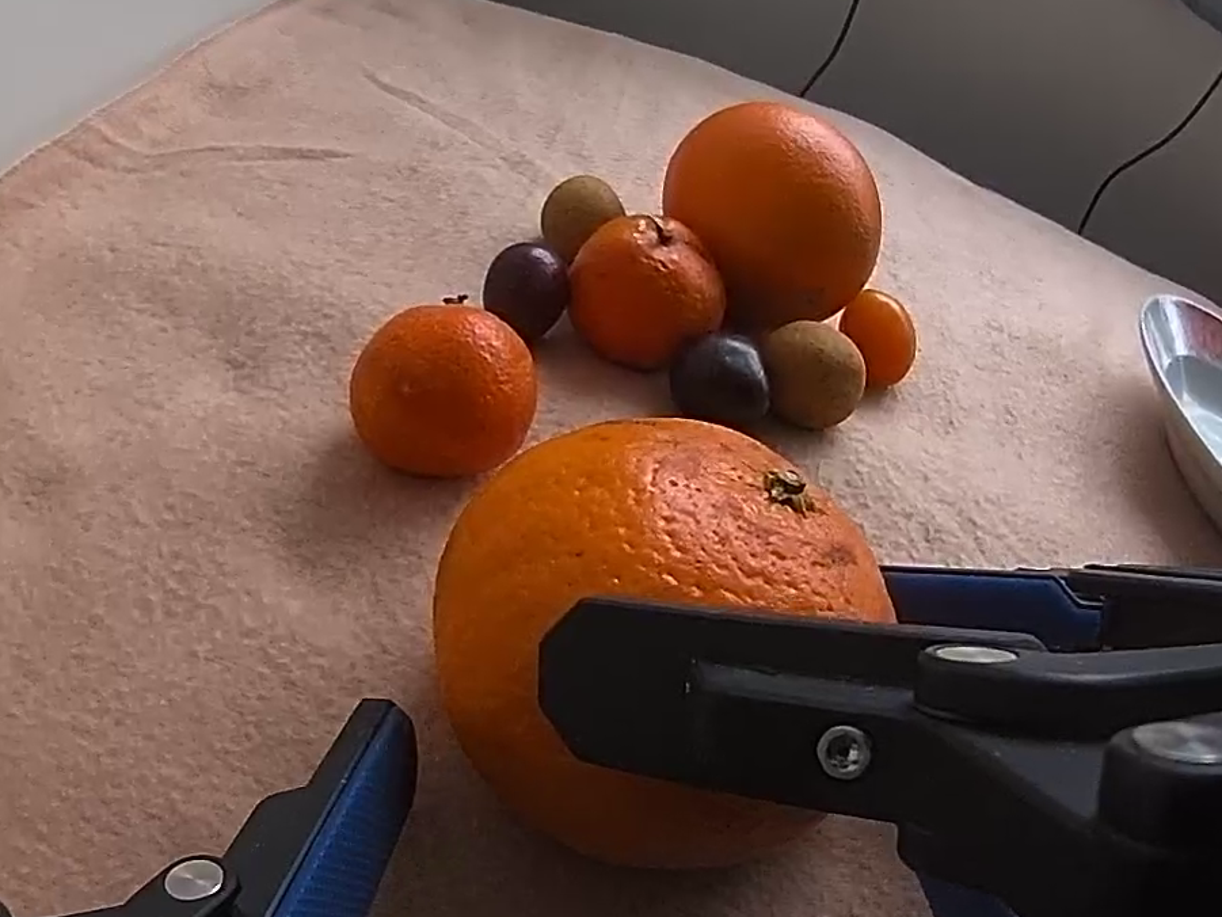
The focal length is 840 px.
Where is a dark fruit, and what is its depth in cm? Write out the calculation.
Pixel: (526, 280)
Opposite edges: (493, 258), (562, 314)
Size in pixels = sqrt((562 - 493)^2 + (314 - 258)^2) = 89 px
True size ≈ 2.2 cm
Depth = focal length * true size / size in pixels = 840 * 2.2 / 89 = 20.8 cm
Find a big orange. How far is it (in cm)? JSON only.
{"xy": [775, 189], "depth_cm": 21.0}
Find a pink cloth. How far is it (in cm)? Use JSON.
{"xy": [58, 562], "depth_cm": 12.4}
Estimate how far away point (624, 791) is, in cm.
9.9
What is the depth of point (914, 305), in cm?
28.3
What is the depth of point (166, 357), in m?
0.163
